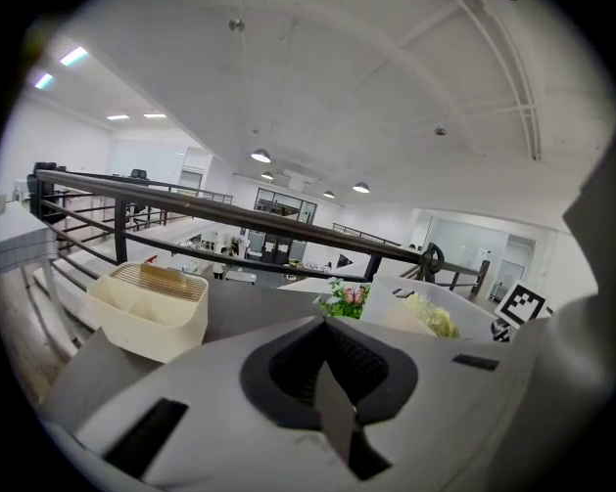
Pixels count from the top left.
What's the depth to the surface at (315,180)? Maybe 242.3 in.
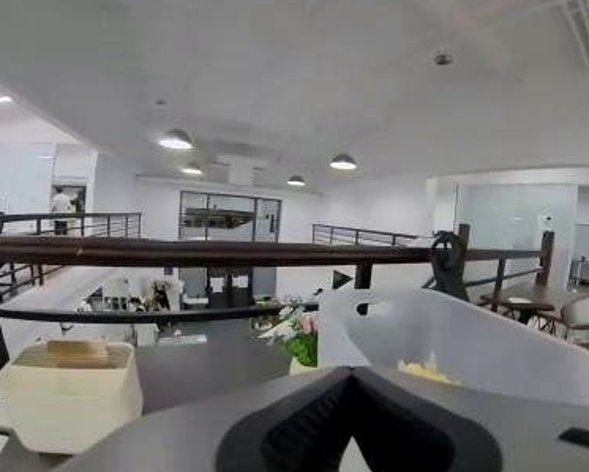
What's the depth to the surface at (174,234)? Maybe 254.3 in.
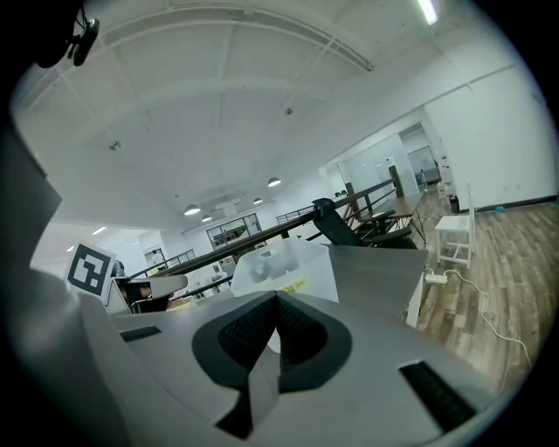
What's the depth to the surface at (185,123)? Maybe 81.1 in.
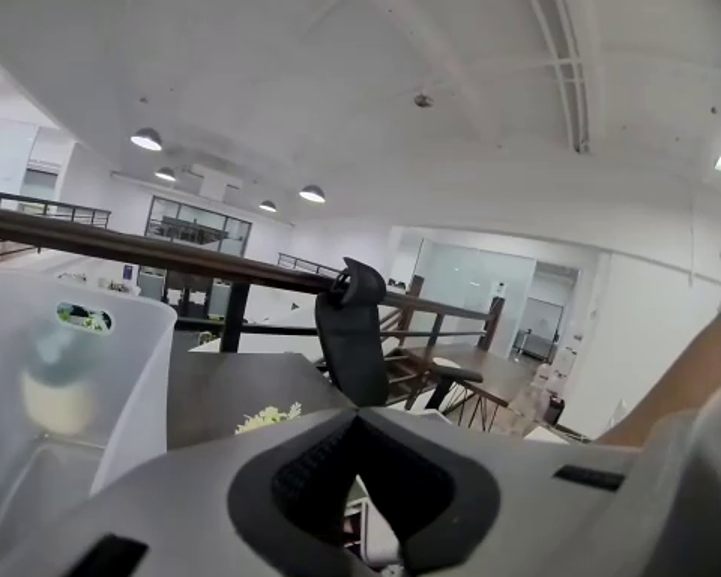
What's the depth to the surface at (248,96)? Maybe 109.6 in.
